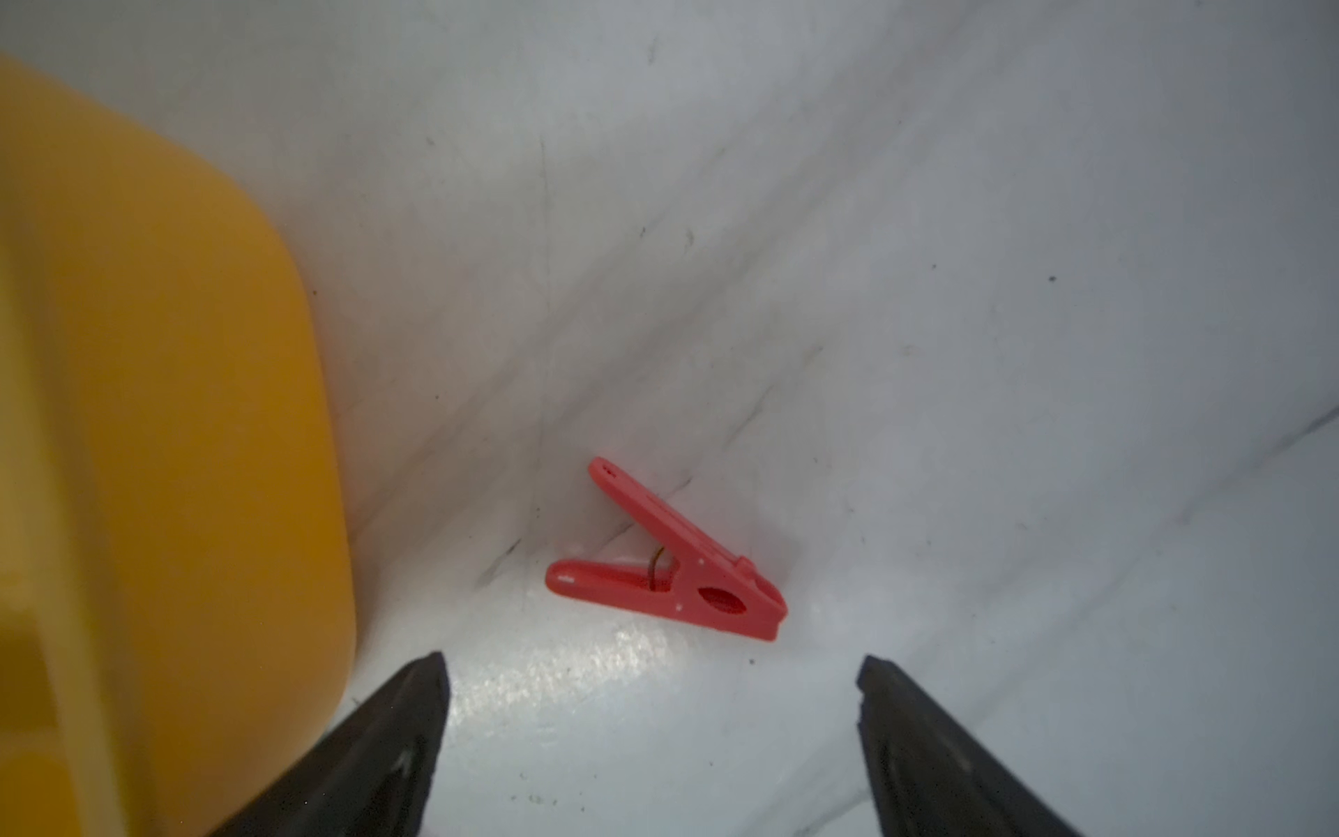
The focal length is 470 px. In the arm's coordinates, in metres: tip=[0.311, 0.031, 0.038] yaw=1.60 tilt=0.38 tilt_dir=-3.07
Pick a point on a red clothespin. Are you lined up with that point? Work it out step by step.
Red clothespin: at (708, 591)
Spot straight below the gripper: (660, 625)
Gap right in the picture ≈ 0.012 m
Gap up in the picture ≈ 0.011 m
Picture right, in the arm's axes = (cos(yaw), sin(yaw)) = (cos(1.60), sin(1.60)) = (-0.029, 1.000)
Picture up, in the arm's axes = (-sin(yaw), cos(yaw)) = (-1.000, -0.029)
Move = gap right * picture right + gap up * picture up = 0.012 * (-0.029, 1.000) + 0.011 * (-1.000, -0.029) = (-0.011, 0.012) m
New position = tip + move = (0.311, 0.031) + (-0.011, 0.012) = (0.300, 0.043) m
Distance to move = sqrt((-0.011)^2 + 0.012^2) = 0.016 m
Lined up (within 0.02 m)? 0.016 < 0.02, so yes
